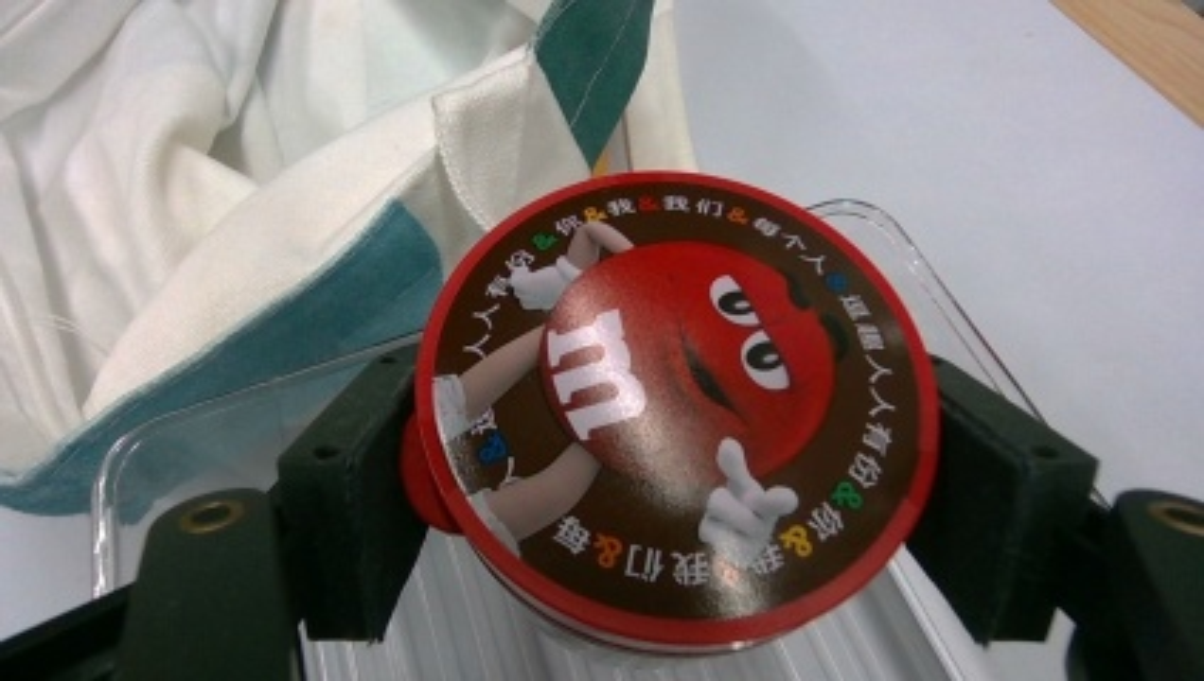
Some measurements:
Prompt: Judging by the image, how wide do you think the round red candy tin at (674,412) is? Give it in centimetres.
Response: 6.4 cm.

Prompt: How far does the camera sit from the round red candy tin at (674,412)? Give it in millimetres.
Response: 76 mm.

